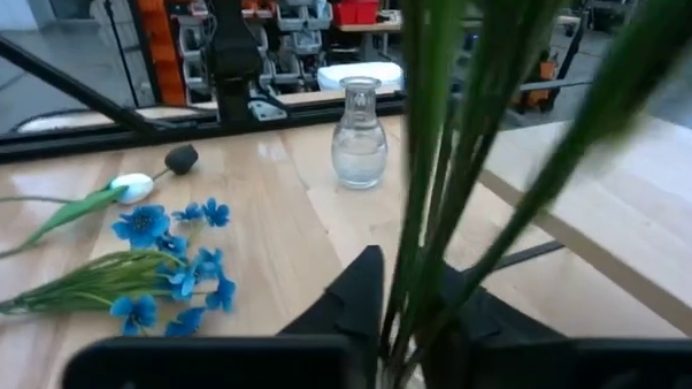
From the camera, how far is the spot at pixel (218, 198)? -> 46.8 centimetres.
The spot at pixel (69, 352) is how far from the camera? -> 28.6 centimetres.
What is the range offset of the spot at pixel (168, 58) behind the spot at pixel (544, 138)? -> 193.0 centimetres.
